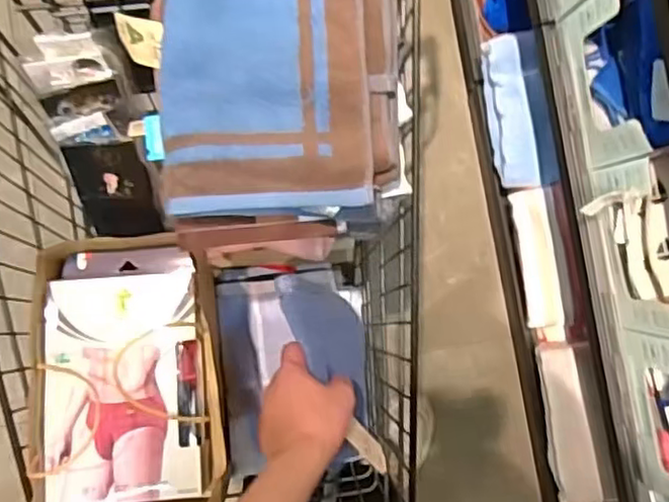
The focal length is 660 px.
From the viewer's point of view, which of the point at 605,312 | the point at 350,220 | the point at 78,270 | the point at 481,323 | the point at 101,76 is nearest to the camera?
the point at 350,220

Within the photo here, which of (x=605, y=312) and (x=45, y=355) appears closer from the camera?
(x=45, y=355)

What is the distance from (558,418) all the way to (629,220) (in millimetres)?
405

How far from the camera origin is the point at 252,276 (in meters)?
0.83

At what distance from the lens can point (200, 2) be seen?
19.12 inches

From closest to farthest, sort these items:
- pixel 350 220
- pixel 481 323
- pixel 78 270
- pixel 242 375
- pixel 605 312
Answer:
pixel 350 220
pixel 78 270
pixel 242 375
pixel 605 312
pixel 481 323

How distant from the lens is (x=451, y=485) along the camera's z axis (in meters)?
1.29

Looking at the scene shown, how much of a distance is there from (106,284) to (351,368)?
0.26 metres

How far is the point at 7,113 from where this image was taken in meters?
0.65

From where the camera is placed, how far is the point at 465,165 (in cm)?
129.9

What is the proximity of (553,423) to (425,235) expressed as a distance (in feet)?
1.33

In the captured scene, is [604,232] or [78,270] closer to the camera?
[78,270]

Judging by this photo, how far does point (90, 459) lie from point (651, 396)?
0.63 meters

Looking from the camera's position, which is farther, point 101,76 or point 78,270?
point 101,76

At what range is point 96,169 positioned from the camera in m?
0.74

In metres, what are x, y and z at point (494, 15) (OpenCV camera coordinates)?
(0.272, -0.400, 1.105)

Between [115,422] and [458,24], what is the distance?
0.99 meters

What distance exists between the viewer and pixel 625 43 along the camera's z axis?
0.76m

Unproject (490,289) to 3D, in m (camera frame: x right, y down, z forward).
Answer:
(0.307, 0.075, 1.322)

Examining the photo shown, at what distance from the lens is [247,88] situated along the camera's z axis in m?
0.49

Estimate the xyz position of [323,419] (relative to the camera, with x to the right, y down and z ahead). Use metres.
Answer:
(-0.010, 0.139, 0.561)

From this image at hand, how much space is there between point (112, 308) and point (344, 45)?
0.30 meters

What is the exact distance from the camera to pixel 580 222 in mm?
868
